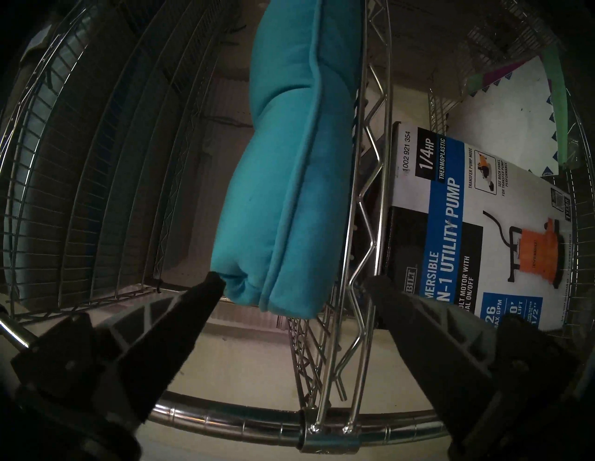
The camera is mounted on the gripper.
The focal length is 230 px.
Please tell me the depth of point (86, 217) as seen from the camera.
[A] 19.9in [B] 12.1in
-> [B]
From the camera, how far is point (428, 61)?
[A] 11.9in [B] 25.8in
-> [B]
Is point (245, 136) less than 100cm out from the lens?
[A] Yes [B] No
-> [A]
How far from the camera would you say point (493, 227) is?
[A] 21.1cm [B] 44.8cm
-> [A]
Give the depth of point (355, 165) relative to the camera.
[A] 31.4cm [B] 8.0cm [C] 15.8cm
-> [C]
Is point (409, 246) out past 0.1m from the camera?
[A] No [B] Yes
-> [B]
